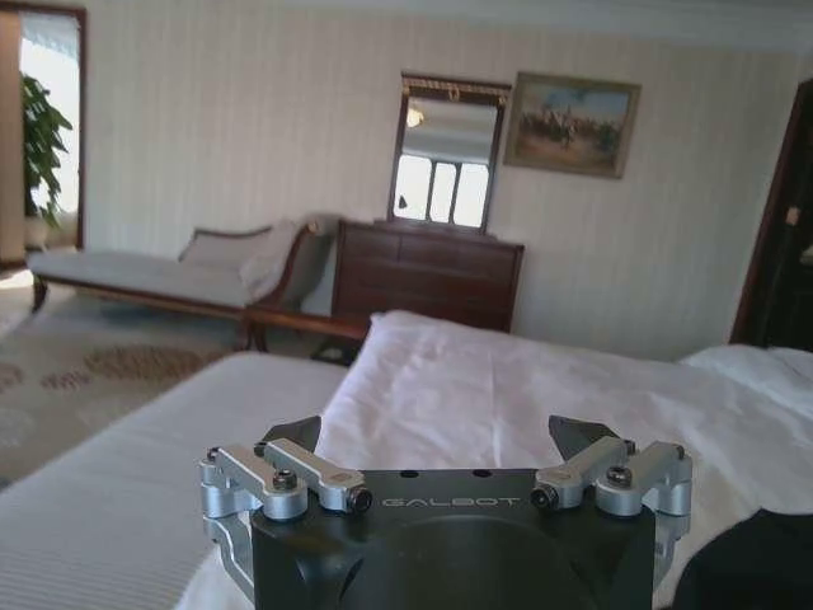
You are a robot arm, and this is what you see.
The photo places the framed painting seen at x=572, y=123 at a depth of eleven feet.
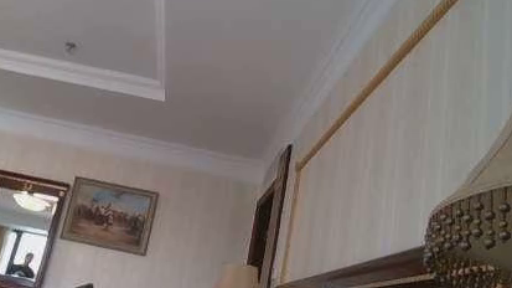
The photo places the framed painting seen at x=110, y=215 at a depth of fifteen feet.
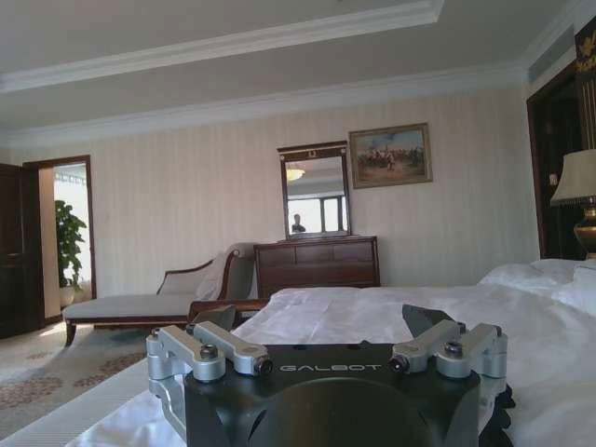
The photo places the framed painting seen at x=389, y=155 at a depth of twelve feet.
